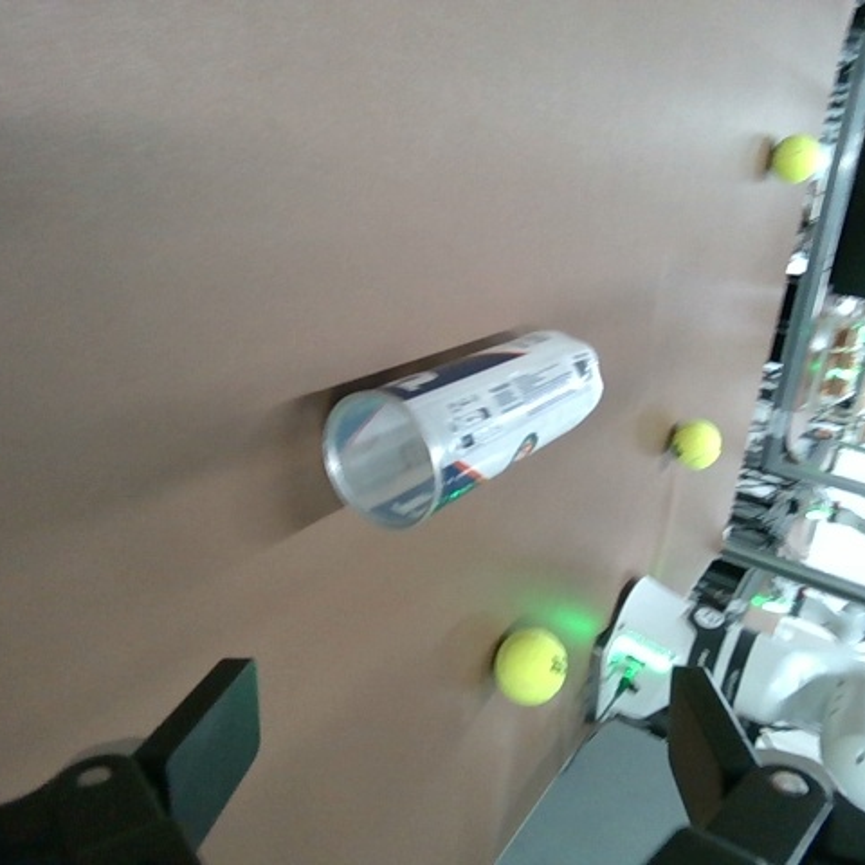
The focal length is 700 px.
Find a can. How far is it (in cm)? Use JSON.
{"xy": [440, 442], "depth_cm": 35.7}
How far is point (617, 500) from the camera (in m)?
0.85
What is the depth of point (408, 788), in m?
0.57
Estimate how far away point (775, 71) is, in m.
0.94
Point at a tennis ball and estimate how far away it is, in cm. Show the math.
Position in the image: (532, 656)
Edge pixels: (530, 628), (530, 705)
Span in pixels = 705 - 628 = 77 px
Actual span: about 6.8 cm
Depth = focal length * actual span / span in pixels = 700 * 6.8 / 77 = 61.8 cm
